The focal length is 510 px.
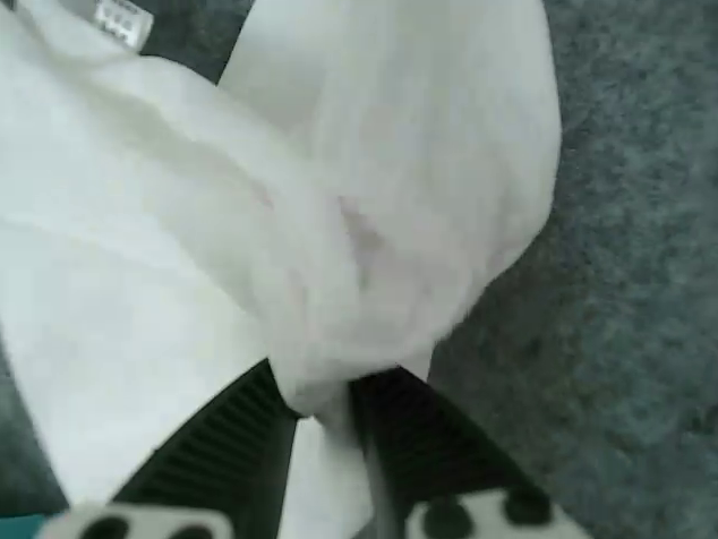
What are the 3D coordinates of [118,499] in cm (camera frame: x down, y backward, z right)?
(3.9, -8.7, -4.1)

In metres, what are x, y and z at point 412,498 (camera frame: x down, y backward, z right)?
(0.040, -0.091, 0.009)

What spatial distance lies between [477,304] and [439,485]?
0.194ft

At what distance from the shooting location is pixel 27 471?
19.2 cm

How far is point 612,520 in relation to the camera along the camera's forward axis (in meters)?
0.159

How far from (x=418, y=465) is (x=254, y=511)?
31 mm

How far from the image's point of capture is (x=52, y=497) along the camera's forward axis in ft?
0.632

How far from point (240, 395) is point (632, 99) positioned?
11.3 cm

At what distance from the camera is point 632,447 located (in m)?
0.150

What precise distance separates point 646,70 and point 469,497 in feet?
0.329

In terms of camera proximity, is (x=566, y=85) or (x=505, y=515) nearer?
(x=505, y=515)

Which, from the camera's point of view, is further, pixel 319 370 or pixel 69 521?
pixel 319 370

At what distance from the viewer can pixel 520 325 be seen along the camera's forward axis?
0.454 feet

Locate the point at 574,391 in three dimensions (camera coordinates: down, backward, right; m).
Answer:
(0.034, -0.144, 0.059)

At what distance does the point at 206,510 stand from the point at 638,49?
130 mm

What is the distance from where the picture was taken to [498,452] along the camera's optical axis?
102mm

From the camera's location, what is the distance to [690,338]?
0.138 metres

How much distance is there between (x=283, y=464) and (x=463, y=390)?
0.183 feet

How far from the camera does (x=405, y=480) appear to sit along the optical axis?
0.314 feet

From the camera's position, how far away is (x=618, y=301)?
0.136 m
